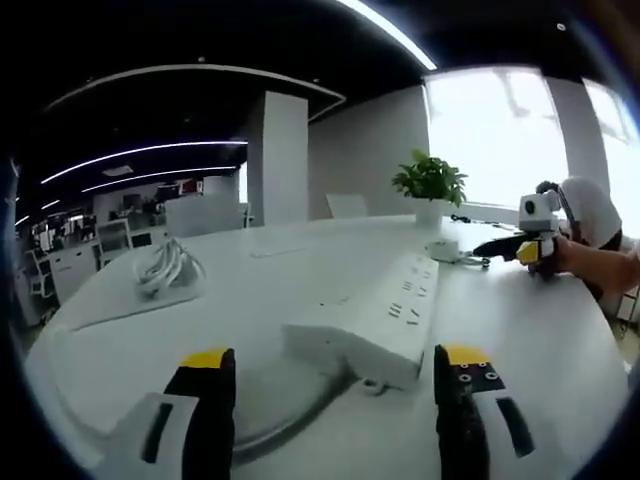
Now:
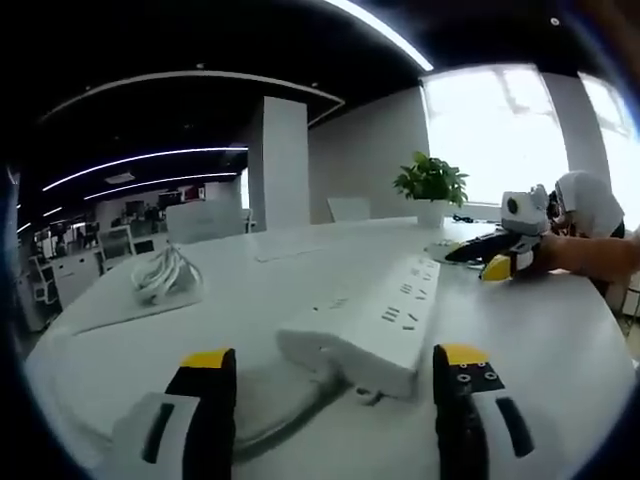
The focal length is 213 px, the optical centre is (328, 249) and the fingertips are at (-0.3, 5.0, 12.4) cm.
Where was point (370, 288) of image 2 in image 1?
[374, 285]
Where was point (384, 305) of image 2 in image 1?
[387, 301]
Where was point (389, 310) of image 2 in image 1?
[392, 306]
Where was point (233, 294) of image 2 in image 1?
[236, 289]
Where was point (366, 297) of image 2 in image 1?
[369, 294]
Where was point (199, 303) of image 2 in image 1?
[202, 298]
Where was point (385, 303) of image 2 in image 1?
[388, 299]
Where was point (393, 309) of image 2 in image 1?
[396, 305]
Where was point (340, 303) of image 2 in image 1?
[344, 299]
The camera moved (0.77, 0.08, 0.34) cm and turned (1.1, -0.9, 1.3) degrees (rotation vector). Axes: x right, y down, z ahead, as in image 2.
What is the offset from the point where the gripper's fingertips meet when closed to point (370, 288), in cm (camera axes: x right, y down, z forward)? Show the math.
Match in image 1: (374, 285)
Lens distortion: small
Corrected for the turn = (374, 285) rotated by (-1.1, 0.9, -1.3) degrees = (379, 288)
Parallax in x = 379 - 370 = 9 px, too small to triangulate
Depth ≈ 17.1 cm
Right of the camera = (x - centre x) * depth / focal length = (370 - 328) * 17.1 / 213 = 3.4 cm
Down from the camera = (y - centre y) * depth / focal length = (288 - 249) * 17.1 / 213 = 3.1 cm
Offset = (right, down, depth) - fingertips = (3.4, 3.1, 17.1) - (-0.3, 5.0, 12.4) = (3.7, -1.9, 4.7) cm
Between the fingers? no
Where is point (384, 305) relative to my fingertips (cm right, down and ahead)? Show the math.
Match in image 1: (387, 301)
Lens distortion: small
Corrected for the turn = (387, 301) rotated by (-1.1, 0.9, -1.3) degrees = (392, 304)
Parallax in x = 392 - 384 = 8 px, too small to triangulate
Depth ≈ 14.1 cm
Right of the camera ≈ 3.9 cm
Down from the camera ≈ 3.9 cm
Offset = (right, down, depth) - fingertips = (3.9, 3.9, 14.1) - (-0.3, 5.0, 12.4) = (4.2, -1.1, 1.7) cm
Between the fingers? no
